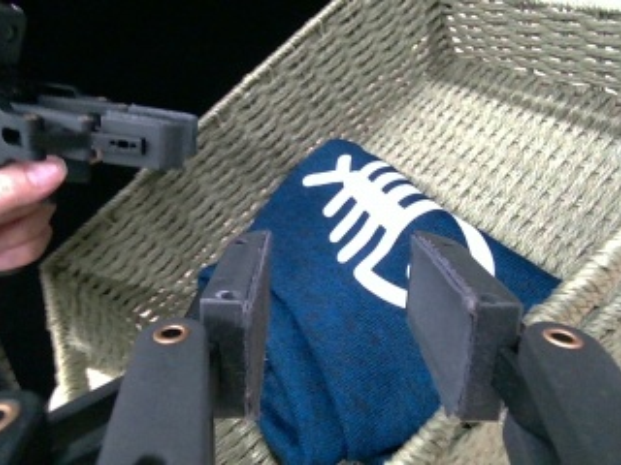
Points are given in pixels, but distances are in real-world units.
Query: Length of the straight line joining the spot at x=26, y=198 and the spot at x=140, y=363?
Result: ~192 mm
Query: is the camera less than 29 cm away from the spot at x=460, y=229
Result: yes
